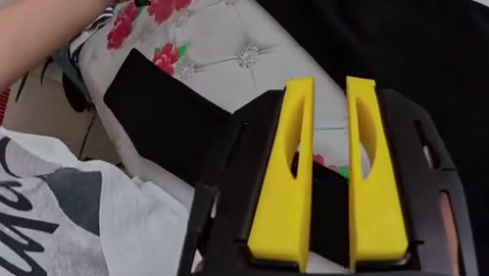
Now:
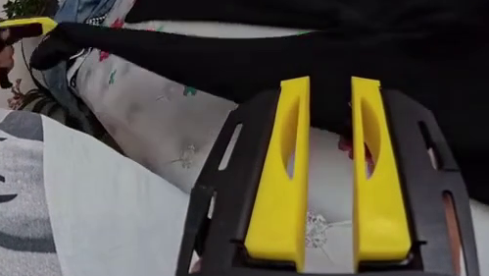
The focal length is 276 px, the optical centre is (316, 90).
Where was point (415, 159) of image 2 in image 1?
on the gripper
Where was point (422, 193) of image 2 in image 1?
on the gripper
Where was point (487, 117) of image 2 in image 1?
out of view
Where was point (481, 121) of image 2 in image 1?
out of view
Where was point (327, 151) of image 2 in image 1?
out of view
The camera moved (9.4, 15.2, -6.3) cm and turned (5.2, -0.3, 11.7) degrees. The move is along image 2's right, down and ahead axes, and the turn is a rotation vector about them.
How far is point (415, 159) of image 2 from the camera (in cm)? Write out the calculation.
Same point in image 1: it moves with the camera, so can't triangulate
Depth: about 7.9 cm
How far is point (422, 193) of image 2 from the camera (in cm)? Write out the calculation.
Same point in image 1: it moves with the camera, so can't triangulate
Depth: about 7.0 cm
